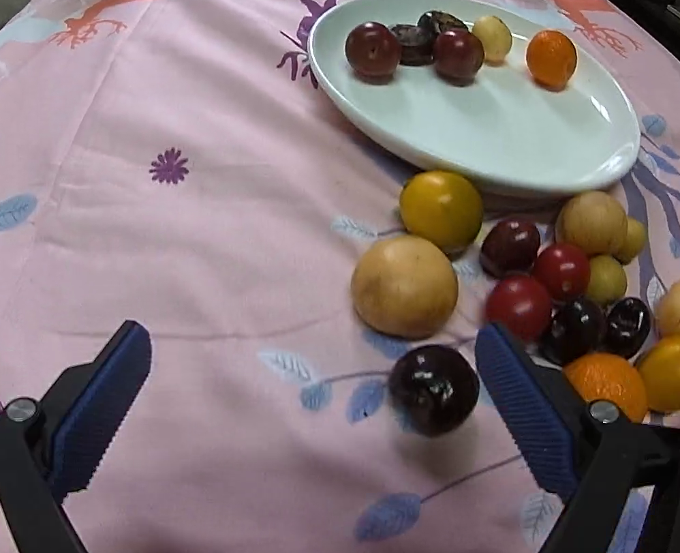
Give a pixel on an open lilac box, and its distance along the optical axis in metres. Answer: This image doesn't seem to have an open lilac box in it.
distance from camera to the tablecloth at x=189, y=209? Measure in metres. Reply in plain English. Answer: From the lens, the tablecloth at x=189, y=209 is about 0.212m away.
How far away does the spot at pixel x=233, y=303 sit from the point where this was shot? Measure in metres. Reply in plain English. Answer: Looking through the camera, the spot at pixel x=233, y=303 is about 0.186m away.
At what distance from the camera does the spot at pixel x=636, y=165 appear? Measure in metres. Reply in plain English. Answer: The spot at pixel x=636, y=165 is at a depth of 0.260m.
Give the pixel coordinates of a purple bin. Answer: There isn't a purple bin in this view.
